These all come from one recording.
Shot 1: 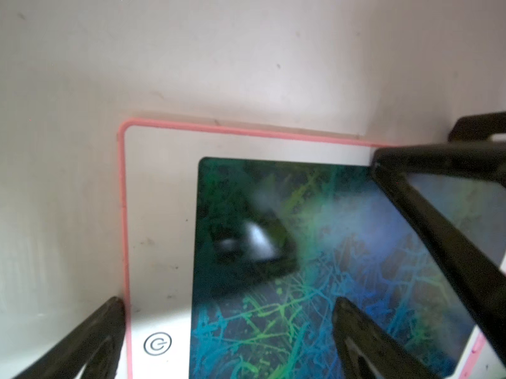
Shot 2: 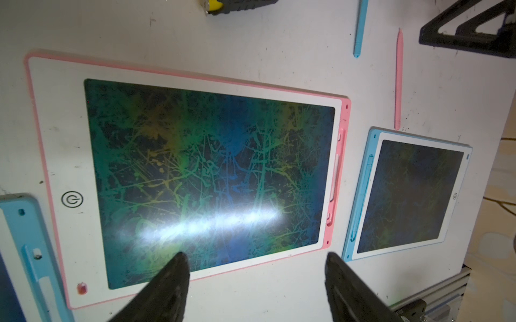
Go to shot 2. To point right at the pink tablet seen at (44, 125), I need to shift 5.9 inches to the left and 2.0 inches up.
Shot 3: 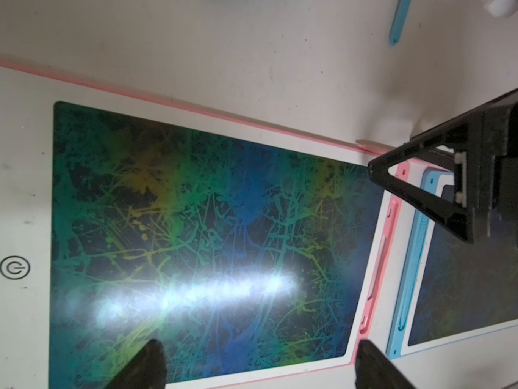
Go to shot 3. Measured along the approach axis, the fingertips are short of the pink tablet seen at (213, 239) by 3.3 inches.
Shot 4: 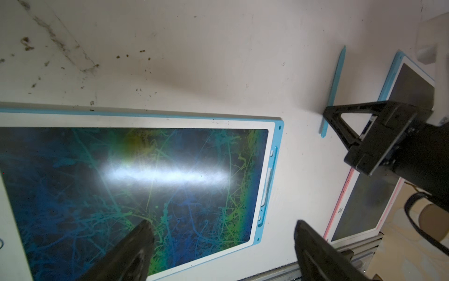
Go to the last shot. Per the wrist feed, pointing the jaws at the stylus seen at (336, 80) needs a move up.
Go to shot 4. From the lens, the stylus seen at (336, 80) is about 8.9 inches away.
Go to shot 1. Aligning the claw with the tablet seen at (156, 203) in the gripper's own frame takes 1.1 inches to the left and 1.8 inches up.
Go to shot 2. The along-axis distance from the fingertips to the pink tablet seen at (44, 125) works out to 2.4 inches.
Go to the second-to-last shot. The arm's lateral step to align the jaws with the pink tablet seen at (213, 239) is 1.3 inches to the left.
